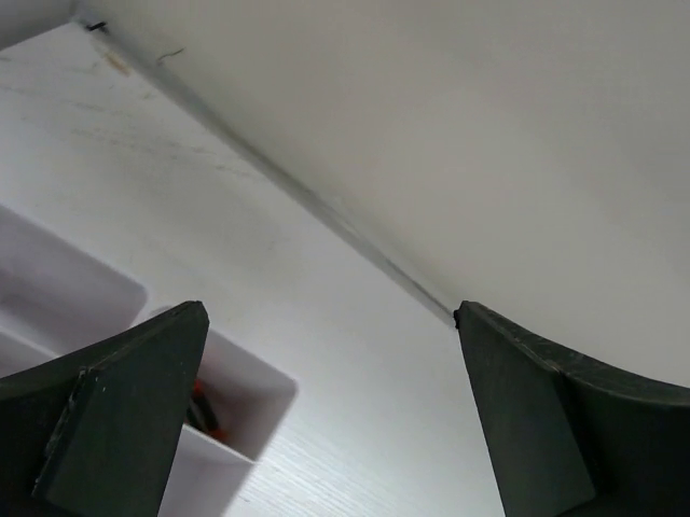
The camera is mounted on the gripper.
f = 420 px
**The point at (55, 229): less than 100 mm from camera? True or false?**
false

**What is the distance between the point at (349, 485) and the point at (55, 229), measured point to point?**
approx. 330 mm

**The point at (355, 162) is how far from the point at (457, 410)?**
approx. 297 mm

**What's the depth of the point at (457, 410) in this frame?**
approx. 472 mm

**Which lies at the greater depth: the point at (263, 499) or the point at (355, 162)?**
the point at (355, 162)

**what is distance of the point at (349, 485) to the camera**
approx. 376 mm

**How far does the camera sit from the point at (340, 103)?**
approx. 399 mm

